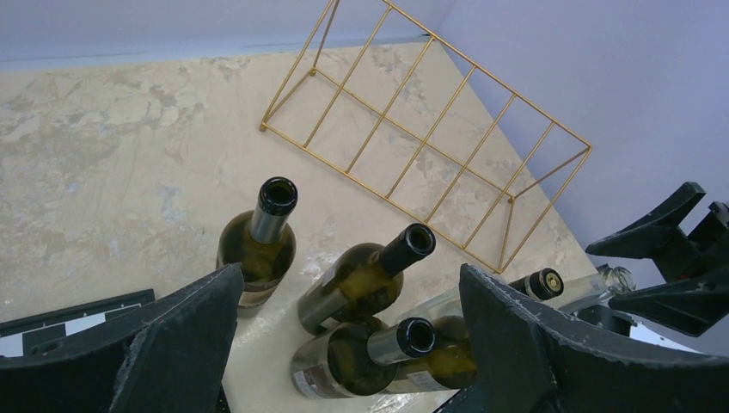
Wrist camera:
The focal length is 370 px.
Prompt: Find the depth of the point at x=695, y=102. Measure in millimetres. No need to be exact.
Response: Approx. 627 mm

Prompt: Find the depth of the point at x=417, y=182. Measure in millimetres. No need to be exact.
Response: Approx. 730 mm

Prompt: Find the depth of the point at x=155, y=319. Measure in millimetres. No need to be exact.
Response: Approx. 88 mm

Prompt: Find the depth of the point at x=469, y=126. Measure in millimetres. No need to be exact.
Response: Approx. 875 mm

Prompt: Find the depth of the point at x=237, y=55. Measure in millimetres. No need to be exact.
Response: Approx. 696 mm

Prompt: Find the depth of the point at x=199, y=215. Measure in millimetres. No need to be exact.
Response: Approx. 534 mm

